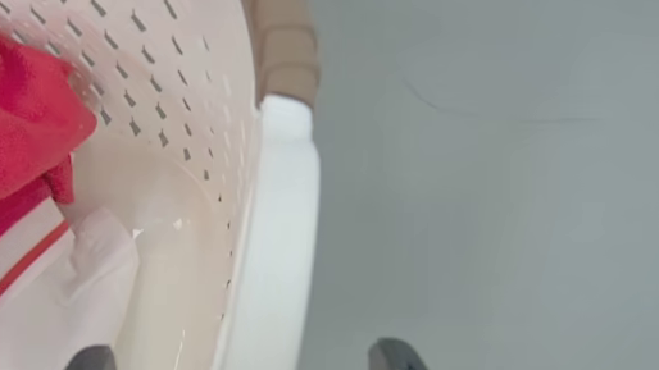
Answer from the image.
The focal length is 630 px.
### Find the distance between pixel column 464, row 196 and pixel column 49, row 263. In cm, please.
Approx. 15.2 cm

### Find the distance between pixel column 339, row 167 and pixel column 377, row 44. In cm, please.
Approx. 5.2 cm

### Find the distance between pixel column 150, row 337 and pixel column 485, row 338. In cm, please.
Approx. 12.1 cm

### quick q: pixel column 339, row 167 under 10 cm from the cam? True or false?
False

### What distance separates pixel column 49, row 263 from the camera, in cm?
Approx. 19.3 cm

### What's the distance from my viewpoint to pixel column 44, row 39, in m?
Approx. 0.190 m

